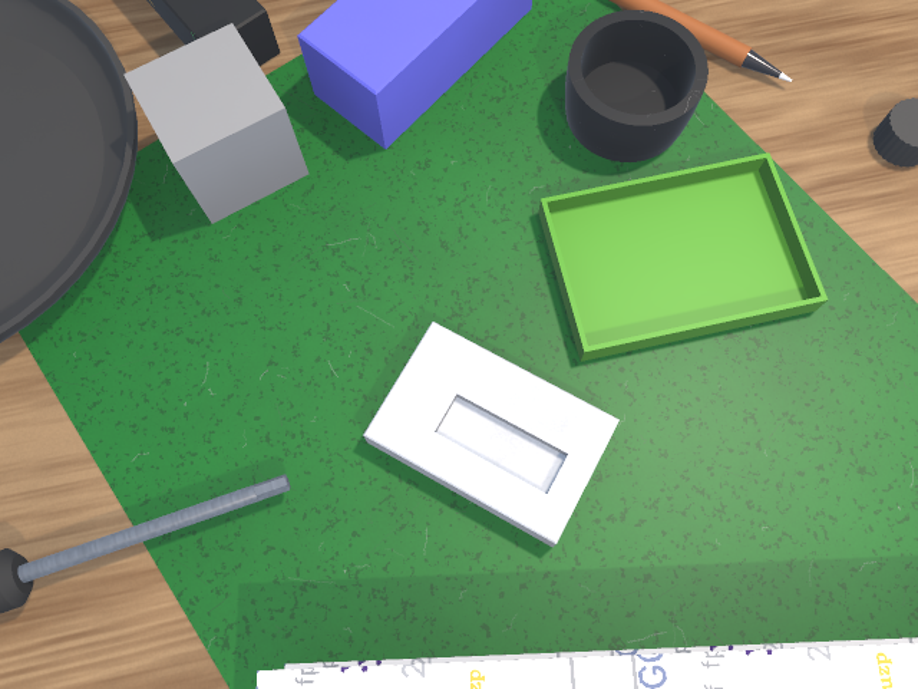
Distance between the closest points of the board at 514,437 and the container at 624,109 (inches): 3
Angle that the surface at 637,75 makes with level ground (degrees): 0
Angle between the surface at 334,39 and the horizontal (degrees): 0
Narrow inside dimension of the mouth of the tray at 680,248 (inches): 2
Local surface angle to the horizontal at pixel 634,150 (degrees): 85
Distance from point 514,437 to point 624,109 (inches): 5
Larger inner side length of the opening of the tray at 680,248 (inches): 3
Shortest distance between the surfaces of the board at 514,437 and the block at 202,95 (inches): 3
